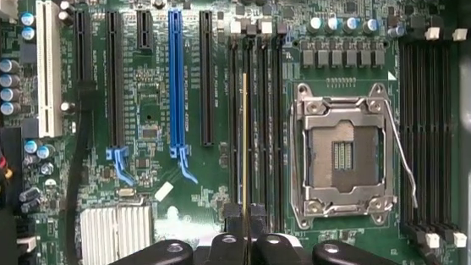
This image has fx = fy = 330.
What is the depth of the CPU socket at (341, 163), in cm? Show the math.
Real size: about 8.3 cm
Opposite edges: (339, 97), (344, 215)
Apparent size = sqrt((344 - 339)^2 + (215 - 97)^2) = 118 px
Depth = focal length * real size / apparent size = 330 * 8.3 / 118 = 23.2 cm
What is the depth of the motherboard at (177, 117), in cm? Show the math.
Real size: about 31.8 cm
Opposite edges: (6, 121), (456, 111)
Apparent size = sqrt((456 - 6)^2 + (121 - 111)^2) = 450 px
Depth = focal length * real size / apparent size = 330 * 31.8 / 450 = 23.3 cm
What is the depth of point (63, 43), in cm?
22.1
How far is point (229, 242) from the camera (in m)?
0.108
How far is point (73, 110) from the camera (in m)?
0.217
